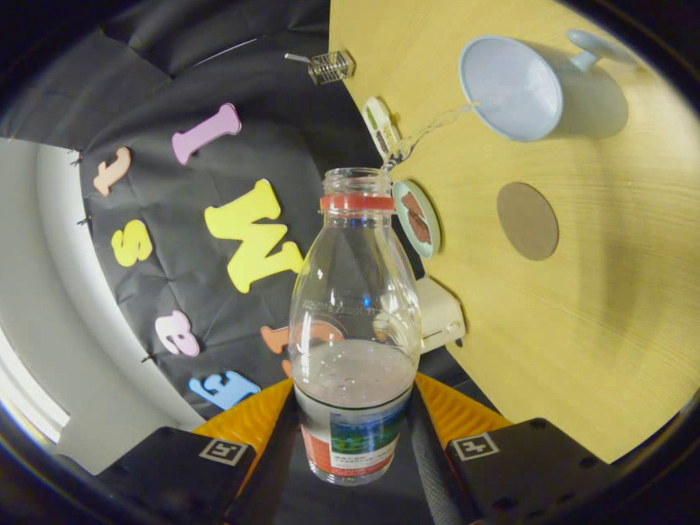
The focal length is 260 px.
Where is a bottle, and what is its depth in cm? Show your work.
Pixel: (354, 346)
Endpoints: (290, 327), (420, 327)
Apparent size = 420 − 290 = 130 px
Real size ≈ 5.3 cm
Distance from the camera = focal length × real size ÷ apparent size = 260 × 5.3 ÷ 130 = 10.6 cm
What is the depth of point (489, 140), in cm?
24.2
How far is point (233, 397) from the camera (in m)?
0.91
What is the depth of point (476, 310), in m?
0.45
